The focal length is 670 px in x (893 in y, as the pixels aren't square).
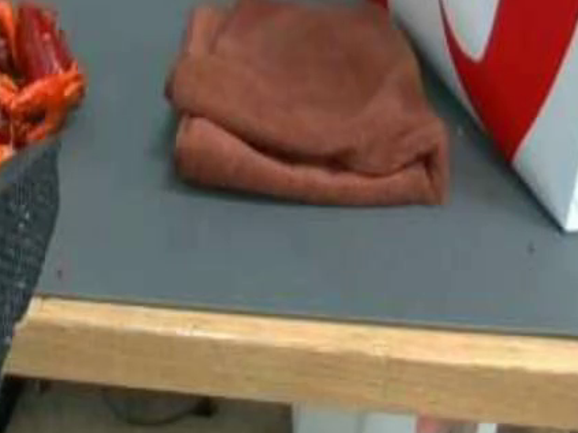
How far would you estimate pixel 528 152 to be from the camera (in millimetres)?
333

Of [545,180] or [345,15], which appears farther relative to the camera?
[345,15]

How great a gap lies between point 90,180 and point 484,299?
18.2 centimetres

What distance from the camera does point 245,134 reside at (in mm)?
313

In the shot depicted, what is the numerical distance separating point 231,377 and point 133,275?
51mm

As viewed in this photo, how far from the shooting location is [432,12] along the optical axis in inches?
15.66

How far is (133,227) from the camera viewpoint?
0.293 metres

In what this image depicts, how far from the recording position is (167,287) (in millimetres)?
266

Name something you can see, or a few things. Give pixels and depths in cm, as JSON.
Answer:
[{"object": "folded rust-red towel", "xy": [308, 103], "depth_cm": 34.4}]

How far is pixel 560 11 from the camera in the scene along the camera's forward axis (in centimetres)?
30.1

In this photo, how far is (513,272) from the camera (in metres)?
0.291

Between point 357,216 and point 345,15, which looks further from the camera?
point 345,15

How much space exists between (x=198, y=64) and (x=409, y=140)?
108 mm

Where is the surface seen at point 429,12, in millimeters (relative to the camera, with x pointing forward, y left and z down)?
(404, -87, -94)

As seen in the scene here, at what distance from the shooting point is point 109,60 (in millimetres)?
417

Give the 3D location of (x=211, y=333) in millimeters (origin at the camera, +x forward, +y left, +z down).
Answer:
(252, 29, 33)

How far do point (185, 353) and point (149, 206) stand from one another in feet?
0.224
